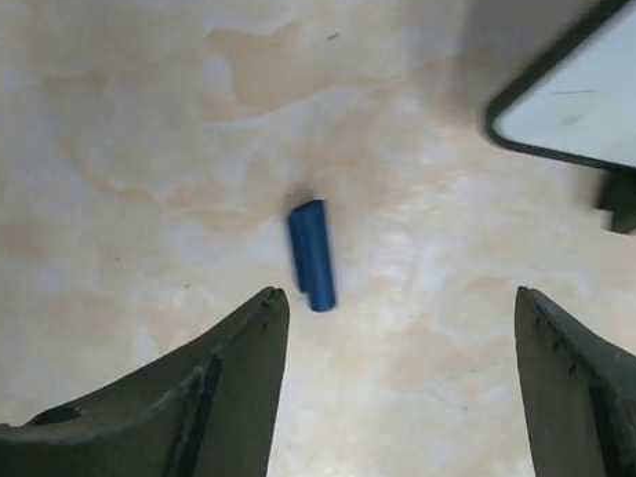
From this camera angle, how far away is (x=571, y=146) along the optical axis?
20.2 cm

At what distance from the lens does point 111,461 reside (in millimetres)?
68

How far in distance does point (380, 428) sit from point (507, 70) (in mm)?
159

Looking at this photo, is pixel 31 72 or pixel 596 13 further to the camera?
pixel 31 72

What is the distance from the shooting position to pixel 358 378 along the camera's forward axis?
0.251 meters

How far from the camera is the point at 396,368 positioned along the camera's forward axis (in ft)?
0.829

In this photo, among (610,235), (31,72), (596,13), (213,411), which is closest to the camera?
(213,411)

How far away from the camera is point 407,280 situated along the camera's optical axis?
0.241m

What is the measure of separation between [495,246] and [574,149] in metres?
0.056

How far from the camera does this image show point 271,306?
0.449 feet

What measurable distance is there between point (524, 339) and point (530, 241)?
0.113 m

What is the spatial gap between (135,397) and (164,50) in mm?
142

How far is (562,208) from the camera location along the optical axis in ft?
0.799

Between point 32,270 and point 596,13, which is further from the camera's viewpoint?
point 32,270

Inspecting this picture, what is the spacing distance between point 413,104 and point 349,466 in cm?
15.8

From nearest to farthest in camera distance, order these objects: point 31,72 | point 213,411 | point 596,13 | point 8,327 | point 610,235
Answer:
point 213,411 → point 596,13 → point 31,72 → point 8,327 → point 610,235

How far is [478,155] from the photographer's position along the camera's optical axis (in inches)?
9.02

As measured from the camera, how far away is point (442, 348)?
25.4cm

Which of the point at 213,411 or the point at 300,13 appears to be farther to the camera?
the point at 300,13

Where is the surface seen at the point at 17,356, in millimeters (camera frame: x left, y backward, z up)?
(103, -222, -41)

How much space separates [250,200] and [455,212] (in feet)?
0.265

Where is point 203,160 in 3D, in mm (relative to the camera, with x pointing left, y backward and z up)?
(39, -212, 27)

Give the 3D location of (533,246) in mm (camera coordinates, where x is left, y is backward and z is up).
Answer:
(-92, -246, -3)
